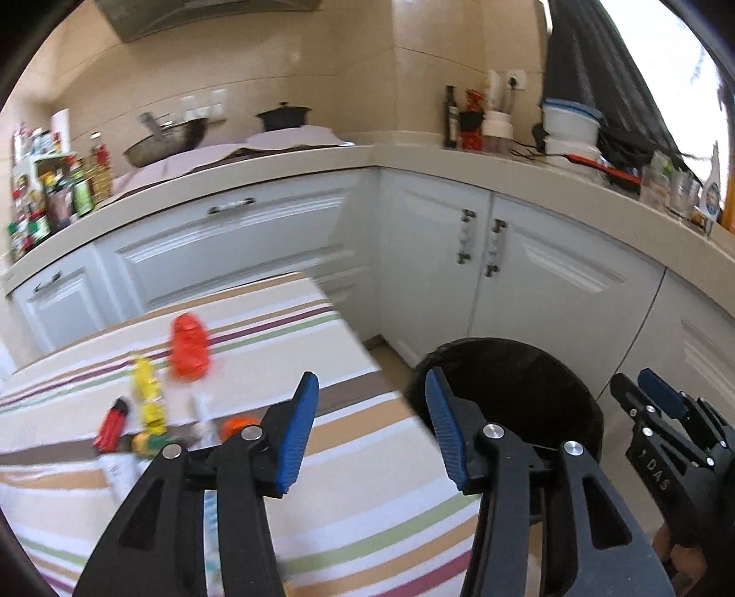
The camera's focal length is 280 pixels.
Find the depth of the black pot seen at 283,117. Give it in m. Just the number. Answer: 0.739
Range to the black bin seen at 528,391 (m)? Just the number. Answer: 0.375
Which has the lower depth value, the spot at pixel 223,181 or the yellow wrapper seen at 147,400? Answer: yellow wrapper seen at 147,400
I want to know how far the red wrapper seen at 189,349 is from the camera. Give it in m. Just the number. Answer: 0.241
